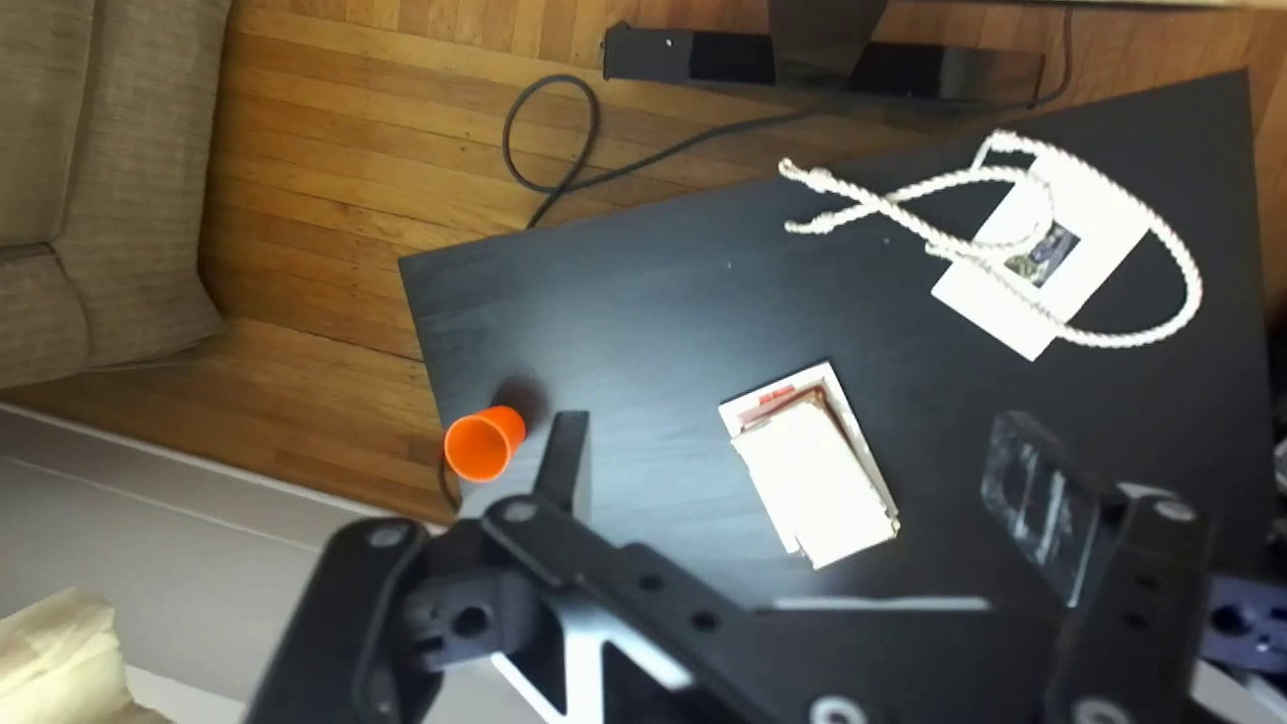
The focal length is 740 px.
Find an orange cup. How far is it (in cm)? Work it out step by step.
Location: (485, 435)
Edge pixels: (446, 459), (525, 431)
Apparent span = sqrt((525 - 446)^2 + (459 - 431)^2) = 84 px
Actual span: about 9.4 cm
Distance = focal length * actual span / apparent span = 740 * 9.4 / 84 = 82.8 cm
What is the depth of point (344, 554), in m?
0.104
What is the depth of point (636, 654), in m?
0.085
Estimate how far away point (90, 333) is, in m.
1.246
